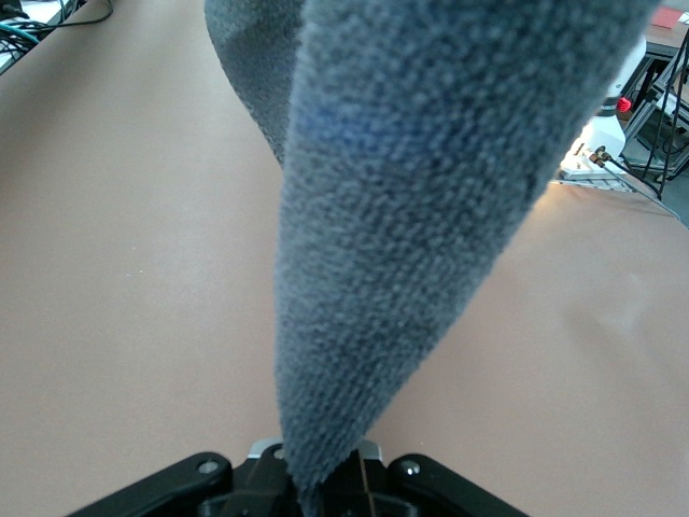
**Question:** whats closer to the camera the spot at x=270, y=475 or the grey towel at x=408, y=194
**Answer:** grey towel at x=408, y=194

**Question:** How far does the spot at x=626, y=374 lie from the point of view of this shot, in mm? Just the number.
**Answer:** 430

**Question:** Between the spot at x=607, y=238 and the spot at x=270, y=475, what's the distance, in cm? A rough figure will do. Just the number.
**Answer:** 68

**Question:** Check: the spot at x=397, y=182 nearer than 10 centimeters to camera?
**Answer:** yes

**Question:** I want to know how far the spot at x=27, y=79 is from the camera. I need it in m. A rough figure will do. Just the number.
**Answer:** 0.63

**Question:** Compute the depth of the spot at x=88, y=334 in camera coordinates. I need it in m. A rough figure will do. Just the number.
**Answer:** 0.36

